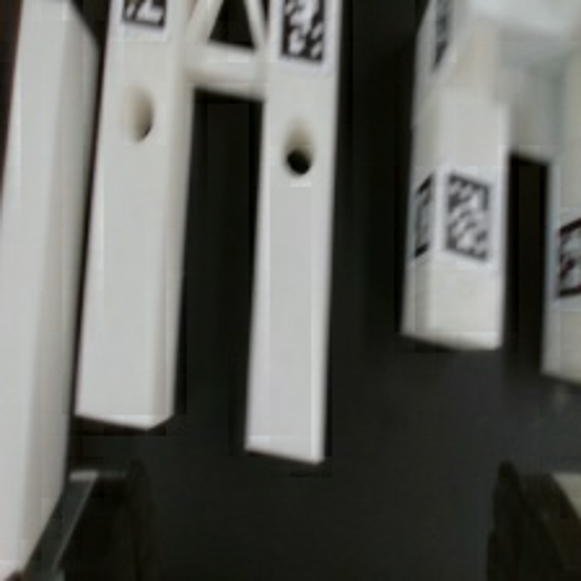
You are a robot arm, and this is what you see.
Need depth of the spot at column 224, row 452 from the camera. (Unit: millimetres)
196 mm
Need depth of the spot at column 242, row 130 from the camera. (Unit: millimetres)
207 mm
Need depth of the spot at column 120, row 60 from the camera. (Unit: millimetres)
179 mm
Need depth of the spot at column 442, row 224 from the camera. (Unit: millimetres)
173 mm
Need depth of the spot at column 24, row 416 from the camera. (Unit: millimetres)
170 mm
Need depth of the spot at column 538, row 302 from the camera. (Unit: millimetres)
201 mm
